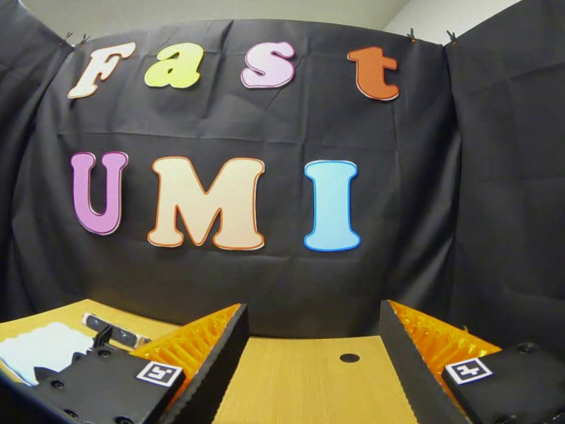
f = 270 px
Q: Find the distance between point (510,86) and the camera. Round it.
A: About 53 cm
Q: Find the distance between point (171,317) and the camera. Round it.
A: About 79 cm
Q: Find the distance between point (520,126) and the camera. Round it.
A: About 52 cm
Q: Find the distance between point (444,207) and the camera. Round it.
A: About 81 cm
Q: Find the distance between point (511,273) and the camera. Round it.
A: About 54 cm
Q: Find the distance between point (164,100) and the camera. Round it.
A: About 82 cm
